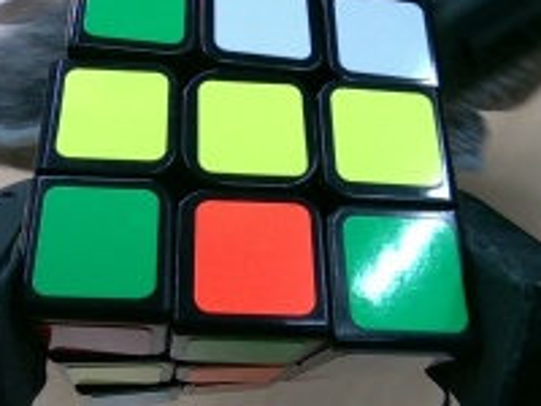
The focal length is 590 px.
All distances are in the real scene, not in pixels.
distance from point (155, 90) to point (363, 115) is roughly 2.9 cm
distance from point (293, 120) to point (496, 312) is roughly 3.4 cm
distance from point (428, 290) to point (407, 17) is roughly 4.8 cm
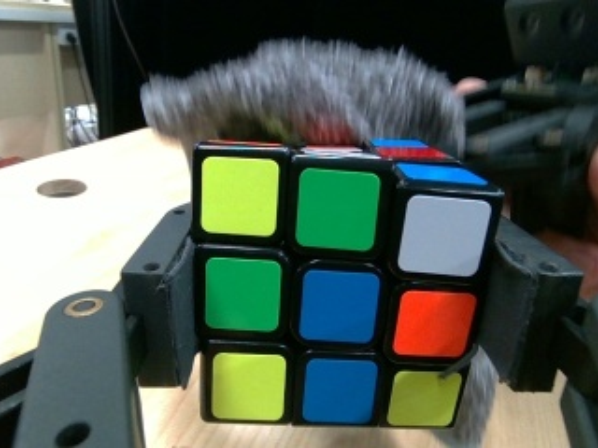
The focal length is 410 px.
distance from point (156, 310) to point (378, 241) is roughly 4.4 cm
distance from point (324, 372) to point (337, 232) is roughly 3.1 cm
distance from point (404, 284) to point (270, 126) is roughly 6.5 cm
